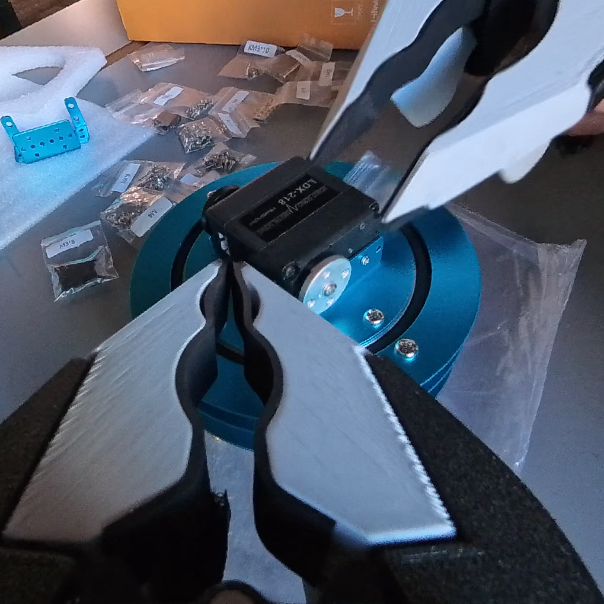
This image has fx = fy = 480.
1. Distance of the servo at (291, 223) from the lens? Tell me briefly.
About 14.7 centimetres.
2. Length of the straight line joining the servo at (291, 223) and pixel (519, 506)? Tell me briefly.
~9.8 centimetres
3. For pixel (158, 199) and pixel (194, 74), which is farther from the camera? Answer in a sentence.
Pixel (194, 74) is further away.
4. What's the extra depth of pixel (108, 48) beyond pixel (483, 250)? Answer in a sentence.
It's 19.3 centimetres deeper.
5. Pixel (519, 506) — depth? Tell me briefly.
Maybe 7.2 centimetres.
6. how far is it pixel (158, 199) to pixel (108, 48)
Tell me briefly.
Estimated: 27.9 centimetres.
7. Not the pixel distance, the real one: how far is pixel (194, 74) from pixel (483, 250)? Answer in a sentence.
I'd say 29.7 centimetres.
